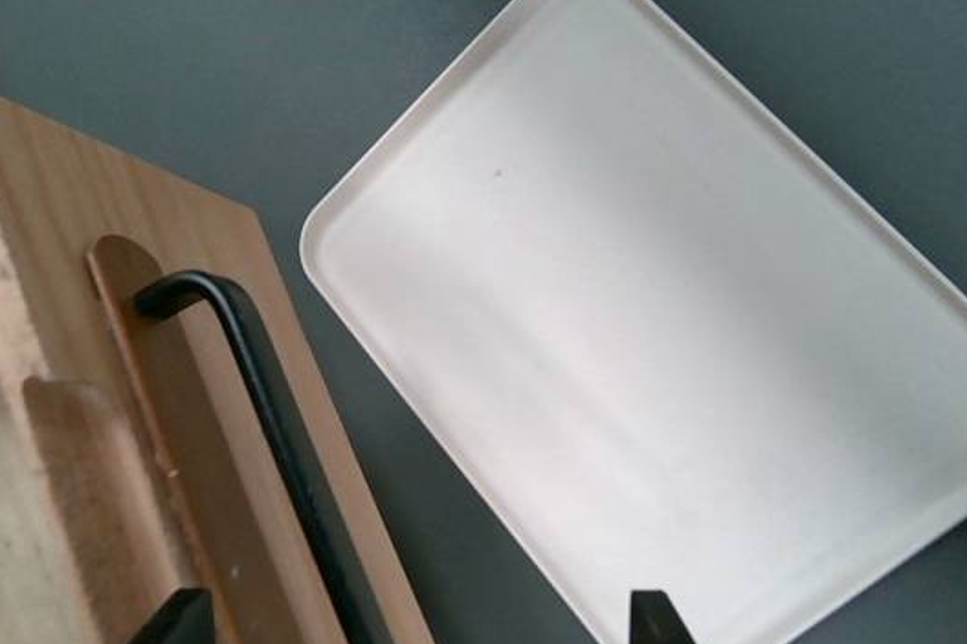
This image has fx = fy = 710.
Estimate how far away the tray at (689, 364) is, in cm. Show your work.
True span ≈ 38.6 cm
Edges: (407, 113), (886, 571)
Span in the image = √((886 − 407)² + (571 − 113)²) = 663 px
Distance from the camera = focal length × true span ÷ span in the image = 710 × 38.6 ÷ 663 = 41.3 cm
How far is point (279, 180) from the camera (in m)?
0.492
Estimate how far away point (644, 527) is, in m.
0.412
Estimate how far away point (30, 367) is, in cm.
17.1
